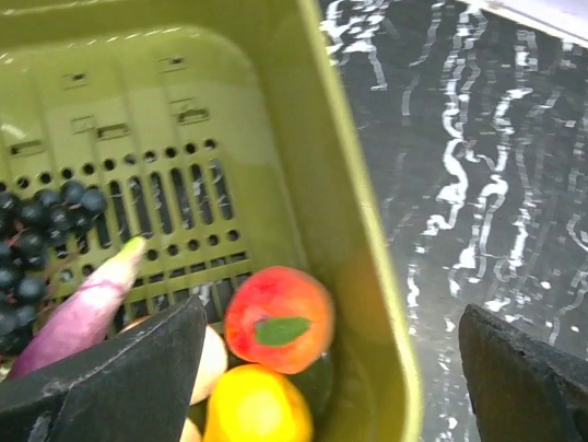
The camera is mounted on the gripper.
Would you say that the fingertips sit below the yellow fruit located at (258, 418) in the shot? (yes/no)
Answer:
No.
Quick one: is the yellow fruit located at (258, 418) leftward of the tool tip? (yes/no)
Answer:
Yes
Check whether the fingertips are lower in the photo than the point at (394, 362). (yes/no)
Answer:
No.
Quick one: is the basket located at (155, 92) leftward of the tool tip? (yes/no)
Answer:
Yes
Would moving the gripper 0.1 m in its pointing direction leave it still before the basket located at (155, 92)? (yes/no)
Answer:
Yes
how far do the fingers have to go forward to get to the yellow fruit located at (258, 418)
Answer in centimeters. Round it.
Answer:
3 cm forward.
